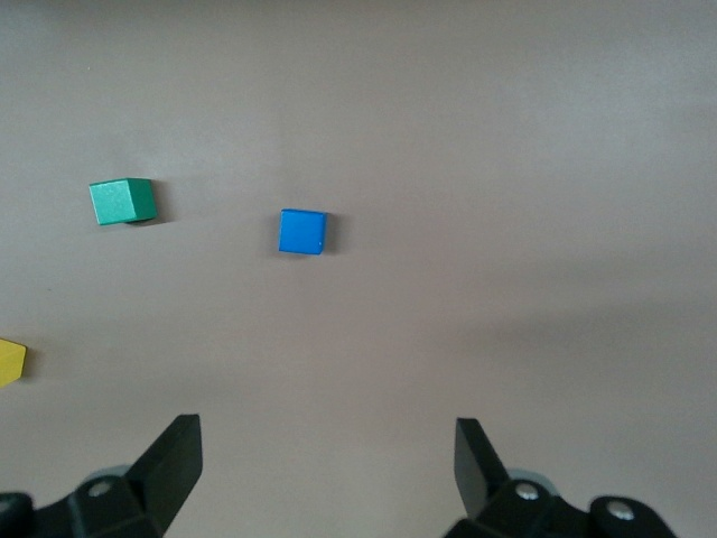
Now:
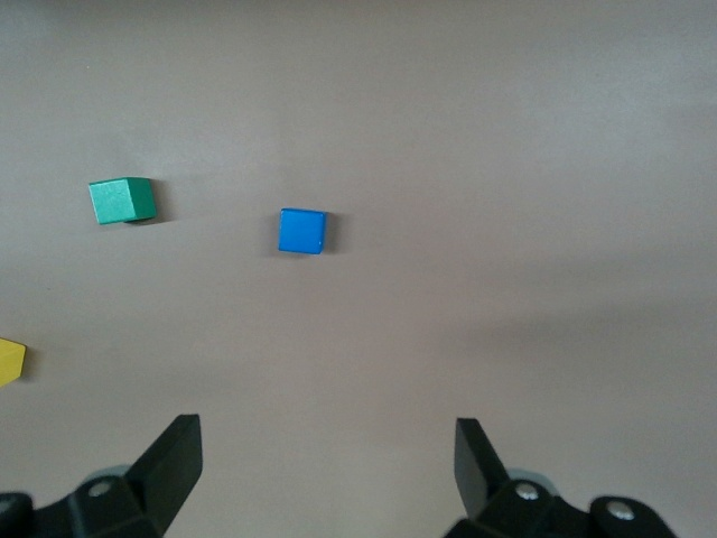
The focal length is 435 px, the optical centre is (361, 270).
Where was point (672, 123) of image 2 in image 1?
[672, 124]
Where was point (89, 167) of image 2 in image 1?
[89, 168]
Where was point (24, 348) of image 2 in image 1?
[24, 348]
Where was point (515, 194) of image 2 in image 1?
[515, 194]
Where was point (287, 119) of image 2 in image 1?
[287, 120]
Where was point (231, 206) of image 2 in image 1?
[231, 207]
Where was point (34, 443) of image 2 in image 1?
[34, 443]
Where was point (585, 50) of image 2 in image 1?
[584, 51]
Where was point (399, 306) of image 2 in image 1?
[399, 306]
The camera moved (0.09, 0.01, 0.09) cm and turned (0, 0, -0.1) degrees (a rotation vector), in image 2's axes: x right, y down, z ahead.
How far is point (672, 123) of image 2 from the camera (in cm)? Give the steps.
Match in image 1: (672, 124)
Lens distortion: small
Corrected for the turn = (672, 124) rotated by (0, 0, 0.1) degrees = (672, 125)
Parallax in y = 125 - 123 = 2 px, too small to triangulate
Estimated depth: about 51.5 cm
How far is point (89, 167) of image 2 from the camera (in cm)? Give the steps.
Match in image 1: (89, 168)
Lens distortion: small
Corrected for the turn = (89, 168) rotated by (0, 0, 0.1) degrees = (89, 168)
Parallax in y = 168 - 167 = 1 px, too small to triangulate
Estimated depth: about 54.6 cm
